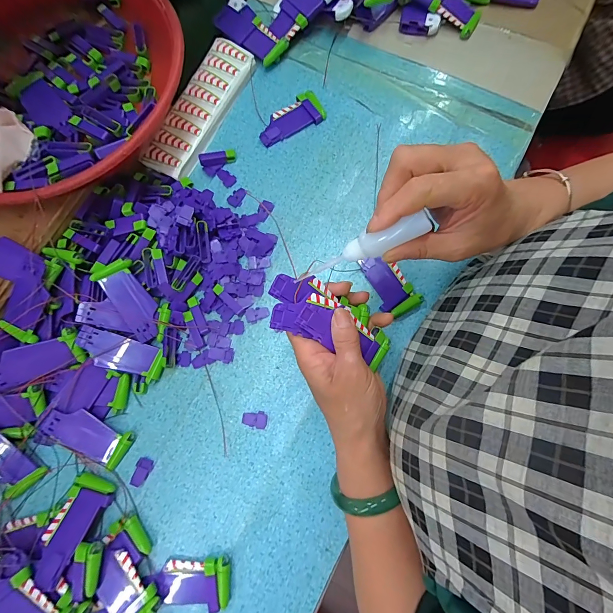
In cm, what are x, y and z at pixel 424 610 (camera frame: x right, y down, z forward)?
(8.9, 23.1, 24.7)

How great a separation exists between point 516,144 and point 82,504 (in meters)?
0.639

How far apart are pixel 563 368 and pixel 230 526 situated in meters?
0.331

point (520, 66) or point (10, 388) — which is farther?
point (520, 66)

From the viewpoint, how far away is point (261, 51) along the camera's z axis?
1.432 feet

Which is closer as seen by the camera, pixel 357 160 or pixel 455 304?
pixel 455 304

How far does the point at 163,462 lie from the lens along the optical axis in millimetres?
345

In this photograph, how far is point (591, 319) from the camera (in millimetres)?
181

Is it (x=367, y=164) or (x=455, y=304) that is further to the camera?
(x=367, y=164)

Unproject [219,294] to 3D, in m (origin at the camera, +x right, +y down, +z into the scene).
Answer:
(-0.098, -0.014, 0.369)

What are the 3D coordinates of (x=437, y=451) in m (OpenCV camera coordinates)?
(0.079, 0.087, 0.196)

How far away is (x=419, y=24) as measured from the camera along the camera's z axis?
0.441 m

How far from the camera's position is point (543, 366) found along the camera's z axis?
0.528 feet

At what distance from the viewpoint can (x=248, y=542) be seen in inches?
13.00

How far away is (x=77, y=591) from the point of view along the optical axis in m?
0.297

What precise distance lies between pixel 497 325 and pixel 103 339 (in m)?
0.368

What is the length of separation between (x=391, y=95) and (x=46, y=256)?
0.454 m

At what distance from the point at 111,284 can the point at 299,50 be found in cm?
39.6

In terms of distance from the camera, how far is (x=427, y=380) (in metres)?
0.239

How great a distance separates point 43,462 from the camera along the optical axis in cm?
34.3

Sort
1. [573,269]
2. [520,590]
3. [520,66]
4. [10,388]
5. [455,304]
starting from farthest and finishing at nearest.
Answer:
[520,66] > [10,388] > [455,304] > [573,269] > [520,590]

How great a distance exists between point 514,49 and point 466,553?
0.582 m

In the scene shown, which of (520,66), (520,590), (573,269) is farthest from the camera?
(520,66)
